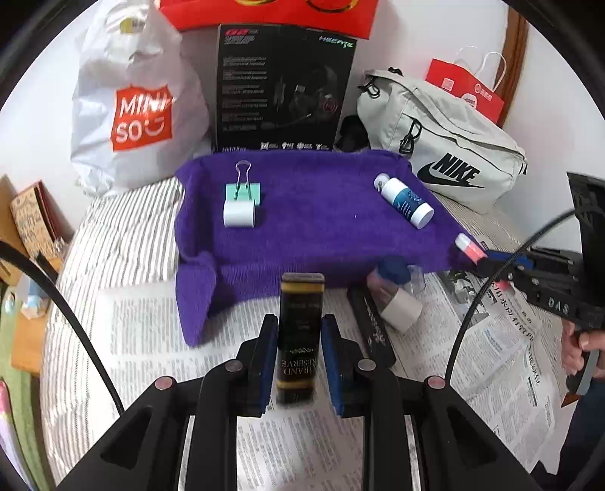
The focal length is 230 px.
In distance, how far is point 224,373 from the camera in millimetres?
73

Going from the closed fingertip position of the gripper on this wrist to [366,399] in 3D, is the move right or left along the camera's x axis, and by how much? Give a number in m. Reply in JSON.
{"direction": "right", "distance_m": 0.024}

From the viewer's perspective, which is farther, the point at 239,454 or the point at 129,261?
the point at 129,261

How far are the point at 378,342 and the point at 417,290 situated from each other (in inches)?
2.85

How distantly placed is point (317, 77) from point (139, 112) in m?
0.260

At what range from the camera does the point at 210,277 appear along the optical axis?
15.8 cm

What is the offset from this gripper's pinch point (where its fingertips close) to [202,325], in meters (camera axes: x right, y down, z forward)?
(-0.068, 0.009, 0.020)

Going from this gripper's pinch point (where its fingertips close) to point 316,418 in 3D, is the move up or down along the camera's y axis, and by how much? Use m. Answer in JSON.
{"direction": "down", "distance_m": 0.077}

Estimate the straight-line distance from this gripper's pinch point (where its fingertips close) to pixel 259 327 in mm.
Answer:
63

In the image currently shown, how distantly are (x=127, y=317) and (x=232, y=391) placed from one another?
0.161 m

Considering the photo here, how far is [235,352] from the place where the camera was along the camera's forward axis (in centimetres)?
16.6

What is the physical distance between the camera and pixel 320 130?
0.354 m

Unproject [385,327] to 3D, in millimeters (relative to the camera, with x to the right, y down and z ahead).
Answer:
(79, 58, 195)

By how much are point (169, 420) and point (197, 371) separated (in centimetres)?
10.9

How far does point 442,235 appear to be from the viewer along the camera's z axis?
0.276 m

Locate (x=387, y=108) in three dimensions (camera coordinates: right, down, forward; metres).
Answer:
(0.150, -0.261, 0.307)

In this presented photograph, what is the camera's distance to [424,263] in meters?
0.220

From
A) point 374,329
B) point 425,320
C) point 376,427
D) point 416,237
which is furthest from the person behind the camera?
point 416,237

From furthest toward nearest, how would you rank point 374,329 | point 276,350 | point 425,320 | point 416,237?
point 416,237, point 425,320, point 374,329, point 276,350

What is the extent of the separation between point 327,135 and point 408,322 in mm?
337

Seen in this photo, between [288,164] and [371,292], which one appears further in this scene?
[288,164]

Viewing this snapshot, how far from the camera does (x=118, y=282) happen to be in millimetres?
185

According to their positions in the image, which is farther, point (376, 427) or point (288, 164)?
point (288, 164)

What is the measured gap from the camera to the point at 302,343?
11.6 centimetres

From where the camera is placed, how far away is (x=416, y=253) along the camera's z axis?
0.208 m

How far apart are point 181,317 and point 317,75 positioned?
369mm

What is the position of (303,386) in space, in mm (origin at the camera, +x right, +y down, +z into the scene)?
(3, 66, 112)
